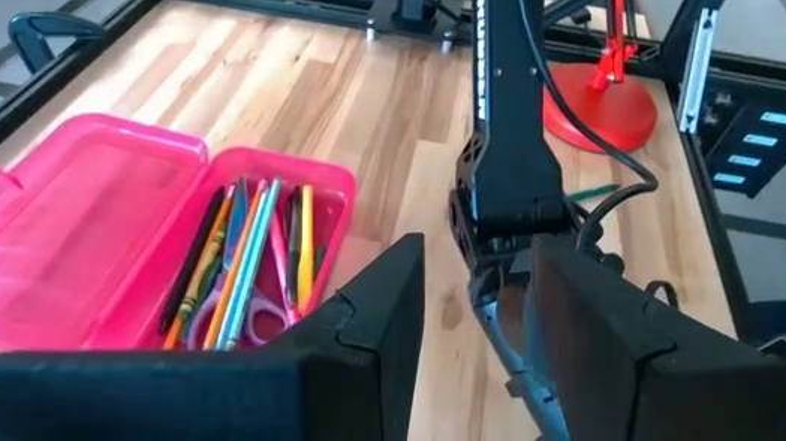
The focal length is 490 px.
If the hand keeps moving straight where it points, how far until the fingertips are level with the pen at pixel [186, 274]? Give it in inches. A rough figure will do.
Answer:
around 10 in
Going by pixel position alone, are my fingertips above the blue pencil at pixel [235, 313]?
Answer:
yes
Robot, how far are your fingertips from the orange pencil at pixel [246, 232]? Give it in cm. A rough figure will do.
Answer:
around 36 cm
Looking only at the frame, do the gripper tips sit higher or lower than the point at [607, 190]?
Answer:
lower
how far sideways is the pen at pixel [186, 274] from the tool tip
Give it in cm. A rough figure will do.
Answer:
22 cm to the left
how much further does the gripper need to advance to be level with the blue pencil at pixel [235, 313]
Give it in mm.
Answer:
around 216 mm
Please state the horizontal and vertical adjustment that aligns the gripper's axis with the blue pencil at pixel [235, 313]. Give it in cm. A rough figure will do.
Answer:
17 cm to the left, 17 cm down
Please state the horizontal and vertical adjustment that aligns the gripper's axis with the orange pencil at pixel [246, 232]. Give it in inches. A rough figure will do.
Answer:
7 in to the left, 5 in down
